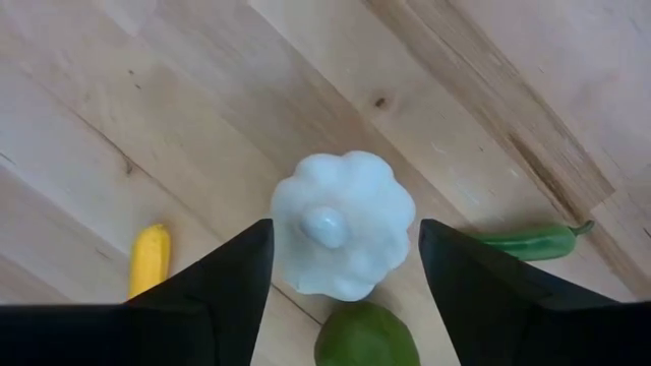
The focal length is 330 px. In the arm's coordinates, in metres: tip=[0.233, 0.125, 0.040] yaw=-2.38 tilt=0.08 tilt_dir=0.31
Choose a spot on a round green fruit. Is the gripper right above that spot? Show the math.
Round green fruit: pixel (366, 336)
Spot straight below the gripper: (355, 236)
Offset right in the picture ≈ 0.008 m
Offset up in the picture ≈ -0.060 m
Picture right, in the arm's axes = (cos(yaw), sin(yaw)) = (cos(-2.38), sin(-2.38)) = (-0.724, -0.690)
Picture up, in the arm's axes = (-sin(yaw), cos(yaw)) = (0.690, -0.724)
Move = offset right * picture right + offset up * picture up = 0.008 * (-0.724, -0.690) + (-0.060) * (0.690, -0.724) = (-0.047, 0.038) m
Target = tip + move = (0.233, 0.125) + (-0.047, 0.038) = (0.186, 0.163) m
Length of the move = sqrt((-0.047)^2 + 0.038^2) = 0.060 m
Lined up (within 0.02 m)? 0.060 >= 0.02, so no
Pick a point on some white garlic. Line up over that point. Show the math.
White garlic: pixel (343, 225)
Spot straight below the gripper: (355, 236)
Offset right in the picture ≈ -0.004 m
Offset up in the picture ≈ 0.005 m
Picture right, in the arm's axes = (cos(yaw), sin(yaw)) = (cos(-2.38), sin(-2.38)) = (-0.724, -0.690)
Picture up, in the arm's axes = (-sin(yaw), cos(yaw)) = (0.690, -0.724)
Move = offset right * picture right + offset up * picture up = -0.004 * (-0.724, -0.690) + 0.005 * (0.690, -0.724) = (0.006, -0.001) m
Target = tip + move = (0.233, 0.125) + (0.006, -0.001) = (0.239, 0.124) m
Length of the move = sqrt(0.006^2 + (-0.001)^2) = 0.006 m
Lined up before moving (within 0.02 m)? 0.006 < 0.02, so yes
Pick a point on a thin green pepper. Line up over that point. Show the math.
Thin green pepper: pixel (528, 242)
Spot straight below the gripper: (355, 236)
Offset right in the picture ≈ 0.081 m
Offset up in the picture ≈ -0.024 m
Picture right, in the arm's axes = (cos(yaw), sin(yaw)) = (cos(-2.38), sin(-2.38)) = (-0.724, -0.690)
Picture up, in the arm's axes = (-sin(yaw), cos(yaw)) = (0.690, -0.724)
Move = offset right * picture right + offset up * picture up = 0.081 * (-0.724, -0.690) + (-0.024) * (0.690, -0.724) = (-0.075, -0.039) m
Target = tip + move = (0.233, 0.125) + (-0.075, -0.039) = (0.158, 0.086) m
Length of the move = sqrt((-0.075)^2 + (-0.039)^2) = 0.085 m
Lined up before moving (within 0.02 m)? 0.085 >= 0.02, so no
